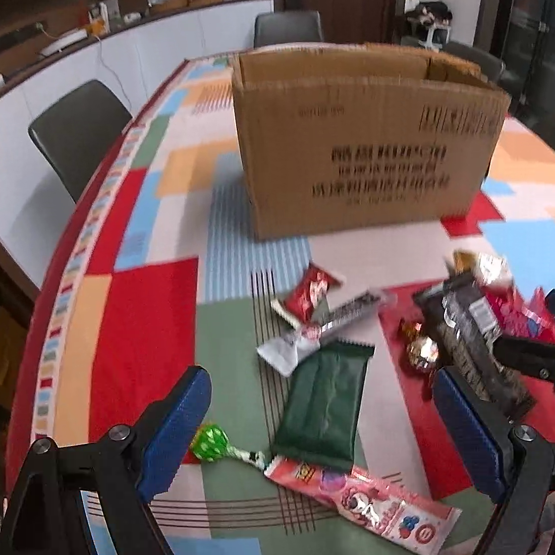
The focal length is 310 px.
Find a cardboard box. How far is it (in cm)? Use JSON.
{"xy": [374, 134], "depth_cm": 21.4}
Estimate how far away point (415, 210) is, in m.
0.291
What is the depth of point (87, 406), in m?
0.183
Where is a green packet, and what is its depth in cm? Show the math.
Position in the image: (321, 414)
Edge pixels: (289, 392), (359, 409)
Apparent size = sqrt((359 - 289)**2 + (409 - 392)**2) = 72 px
Real size ~ 4.7 cm
Depth = focal length * real size / apparent size = 310 * 4.7 / 72 = 20.2 cm
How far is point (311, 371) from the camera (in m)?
0.205
